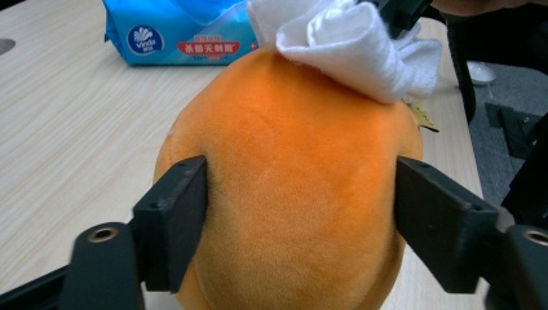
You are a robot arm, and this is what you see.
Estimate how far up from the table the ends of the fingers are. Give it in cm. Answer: 7.5
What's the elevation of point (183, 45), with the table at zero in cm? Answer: 2.7
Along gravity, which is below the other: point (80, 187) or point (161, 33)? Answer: point (80, 187)
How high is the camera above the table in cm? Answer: 16.6
